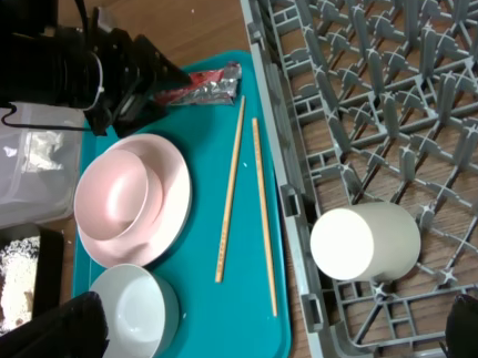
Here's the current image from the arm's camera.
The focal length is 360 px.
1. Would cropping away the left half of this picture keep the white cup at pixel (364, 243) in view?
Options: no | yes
yes
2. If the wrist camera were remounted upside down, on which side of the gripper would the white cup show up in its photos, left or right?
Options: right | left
left
